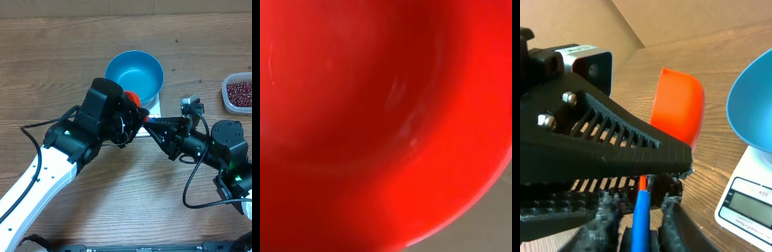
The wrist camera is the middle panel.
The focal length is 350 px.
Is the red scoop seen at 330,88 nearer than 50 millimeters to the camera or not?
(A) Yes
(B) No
B
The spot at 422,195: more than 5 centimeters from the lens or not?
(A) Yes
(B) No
A
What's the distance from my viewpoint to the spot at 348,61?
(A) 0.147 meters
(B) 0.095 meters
B
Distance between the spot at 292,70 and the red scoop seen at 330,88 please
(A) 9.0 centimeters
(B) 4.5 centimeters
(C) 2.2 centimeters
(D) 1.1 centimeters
D
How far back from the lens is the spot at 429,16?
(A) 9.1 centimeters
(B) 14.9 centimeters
A
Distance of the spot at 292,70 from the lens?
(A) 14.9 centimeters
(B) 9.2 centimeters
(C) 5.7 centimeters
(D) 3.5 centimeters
B
